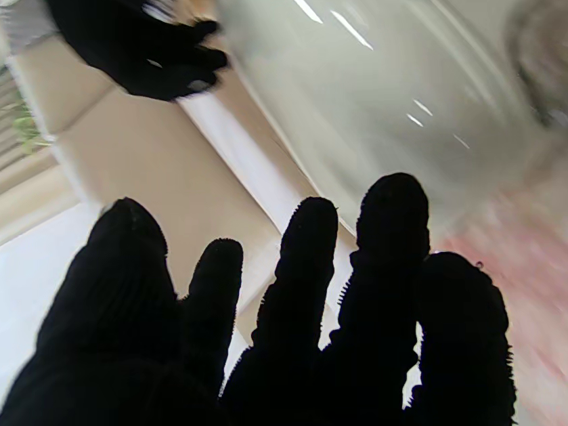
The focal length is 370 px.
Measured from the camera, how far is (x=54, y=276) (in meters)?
0.499

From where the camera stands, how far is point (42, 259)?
507mm

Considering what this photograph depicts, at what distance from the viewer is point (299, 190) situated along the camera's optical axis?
1.772 feet

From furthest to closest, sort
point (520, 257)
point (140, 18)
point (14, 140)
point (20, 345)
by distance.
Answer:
1. point (14, 140)
2. point (20, 345)
3. point (520, 257)
4. point (140, 18)

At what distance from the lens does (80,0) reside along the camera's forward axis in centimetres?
21.0

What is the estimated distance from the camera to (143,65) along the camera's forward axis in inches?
9.53

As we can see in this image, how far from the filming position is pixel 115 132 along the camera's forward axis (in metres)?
0.575

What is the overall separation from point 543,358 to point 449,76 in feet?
1.037

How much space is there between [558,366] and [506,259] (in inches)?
4.46

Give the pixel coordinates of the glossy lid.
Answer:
[355,76]

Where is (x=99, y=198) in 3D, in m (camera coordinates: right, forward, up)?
(-0.280, 0.527, 0.022)

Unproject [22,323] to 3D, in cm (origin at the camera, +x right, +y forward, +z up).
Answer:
(-37.3, 47.3, -15.7)

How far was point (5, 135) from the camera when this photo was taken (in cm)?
57.4

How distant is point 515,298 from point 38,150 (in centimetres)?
67.2

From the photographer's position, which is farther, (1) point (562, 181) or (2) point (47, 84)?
(2) point (47, 84)

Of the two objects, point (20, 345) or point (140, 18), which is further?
point (20, 345)

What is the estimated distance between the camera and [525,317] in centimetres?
35.6

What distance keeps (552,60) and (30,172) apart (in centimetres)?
65.0
